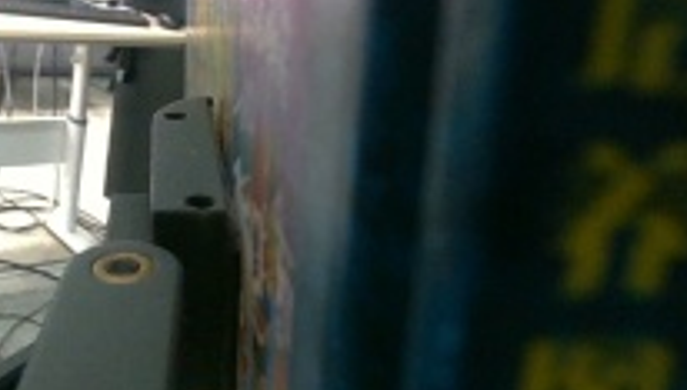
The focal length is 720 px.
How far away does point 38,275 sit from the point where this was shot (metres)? Around 1.90 m.
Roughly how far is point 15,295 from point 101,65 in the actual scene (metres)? Around 0.72 m.
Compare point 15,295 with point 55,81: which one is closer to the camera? Point 15,295.
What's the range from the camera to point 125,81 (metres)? Around 2.06 m.
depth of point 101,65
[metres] Around 2.04 m.
